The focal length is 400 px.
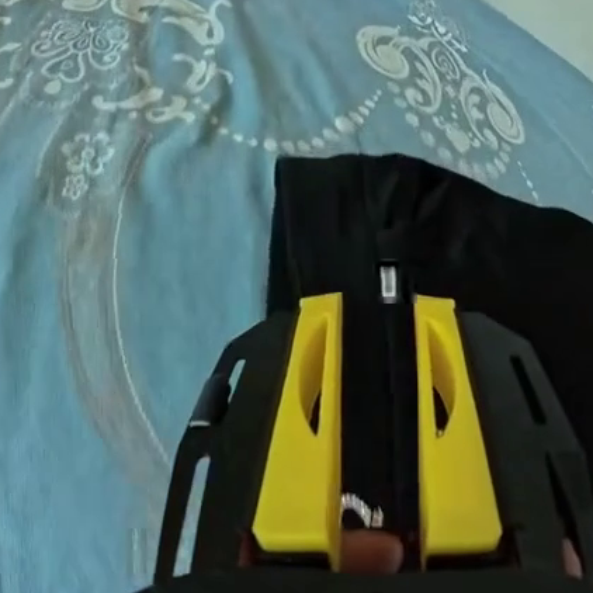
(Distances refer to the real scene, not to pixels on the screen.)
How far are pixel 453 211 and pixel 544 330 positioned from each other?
139 millimetres

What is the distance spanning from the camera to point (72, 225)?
0.734 ft

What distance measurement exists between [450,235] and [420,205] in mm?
35

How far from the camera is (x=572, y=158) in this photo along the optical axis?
442mm

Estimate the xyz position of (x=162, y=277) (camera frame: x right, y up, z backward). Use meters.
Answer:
(-0.080, 0.011, -0.231)

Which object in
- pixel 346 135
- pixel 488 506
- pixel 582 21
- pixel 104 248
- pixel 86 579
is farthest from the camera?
pixel 582 21

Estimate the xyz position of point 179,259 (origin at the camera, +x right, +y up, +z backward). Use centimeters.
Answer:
(-7.2, 2.3, -23.8)

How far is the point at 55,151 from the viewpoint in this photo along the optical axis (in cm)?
23.4

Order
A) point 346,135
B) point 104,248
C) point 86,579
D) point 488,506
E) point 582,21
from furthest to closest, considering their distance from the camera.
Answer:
point 582,21
point 346,135
point 104,248
point 86,579
point 488,506

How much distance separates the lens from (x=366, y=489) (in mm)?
211

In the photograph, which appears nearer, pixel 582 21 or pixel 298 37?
pixel 298 37

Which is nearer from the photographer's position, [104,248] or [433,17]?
[104,248]

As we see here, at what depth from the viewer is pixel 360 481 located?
0.693 ft

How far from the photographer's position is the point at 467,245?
0.968ft

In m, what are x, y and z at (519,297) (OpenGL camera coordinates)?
(0.191, 0.001, -0.306)

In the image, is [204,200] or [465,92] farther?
[465,92]

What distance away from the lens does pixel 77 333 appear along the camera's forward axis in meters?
0.205

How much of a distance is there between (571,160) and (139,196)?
1.723ft

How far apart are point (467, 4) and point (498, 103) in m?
0.242

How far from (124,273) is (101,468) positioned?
4.25 inches

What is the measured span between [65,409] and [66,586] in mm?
93

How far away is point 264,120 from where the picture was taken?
0.293 meters

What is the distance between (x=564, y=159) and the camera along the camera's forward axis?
0.431 meters
